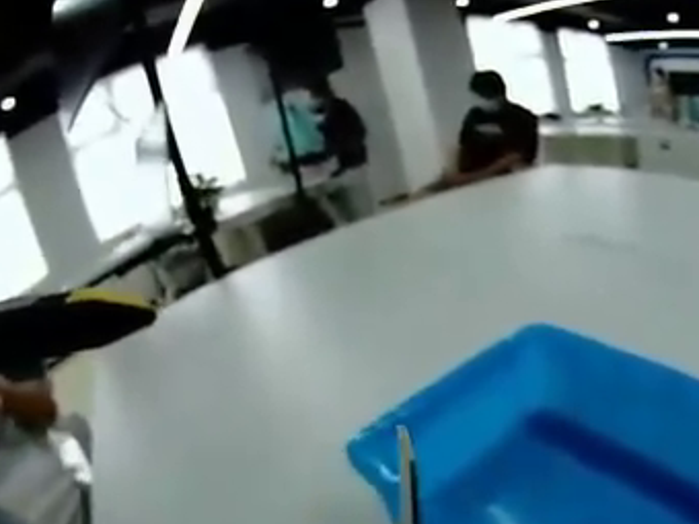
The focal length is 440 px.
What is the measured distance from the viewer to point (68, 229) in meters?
3.422

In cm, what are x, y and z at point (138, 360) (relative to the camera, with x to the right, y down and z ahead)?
(-27.4, 10.8, 50.5)

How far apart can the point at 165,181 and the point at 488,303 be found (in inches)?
24.59

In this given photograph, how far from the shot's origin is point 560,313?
1.059 ft

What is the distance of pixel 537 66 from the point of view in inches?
191.81

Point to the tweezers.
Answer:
(403, 518)

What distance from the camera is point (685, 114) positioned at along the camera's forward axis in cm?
371.7

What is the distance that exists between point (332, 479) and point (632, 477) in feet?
0.514

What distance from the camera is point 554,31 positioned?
4.823m

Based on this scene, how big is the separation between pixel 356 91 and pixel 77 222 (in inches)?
116.56

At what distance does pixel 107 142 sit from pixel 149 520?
4110mm

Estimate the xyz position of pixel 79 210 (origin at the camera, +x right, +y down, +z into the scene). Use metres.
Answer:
(-2.464, -0.645, 3.452)

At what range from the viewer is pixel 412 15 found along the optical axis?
348.3 cm

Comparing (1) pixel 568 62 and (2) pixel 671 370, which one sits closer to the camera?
(2) pixel 671 370

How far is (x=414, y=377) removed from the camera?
290 millimetres

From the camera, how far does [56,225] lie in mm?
3369

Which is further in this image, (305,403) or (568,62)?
(568,62)

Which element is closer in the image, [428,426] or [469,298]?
[428,426]
